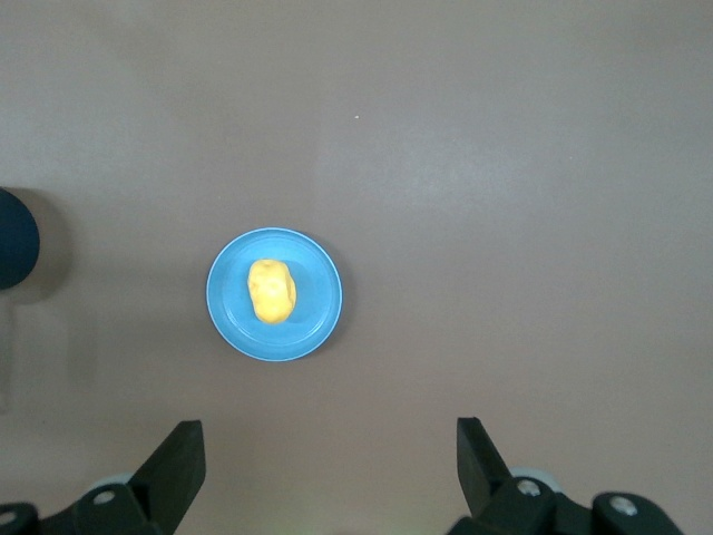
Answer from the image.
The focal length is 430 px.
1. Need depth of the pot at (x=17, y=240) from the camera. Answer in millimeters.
589 mm
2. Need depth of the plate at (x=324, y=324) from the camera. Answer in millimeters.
642 mm
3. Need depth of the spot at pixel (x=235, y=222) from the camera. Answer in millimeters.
639 mm
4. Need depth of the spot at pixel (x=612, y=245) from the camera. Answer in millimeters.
634 mm
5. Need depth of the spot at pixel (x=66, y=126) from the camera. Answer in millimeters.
625 mm
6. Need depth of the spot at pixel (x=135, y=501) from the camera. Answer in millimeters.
105 mm
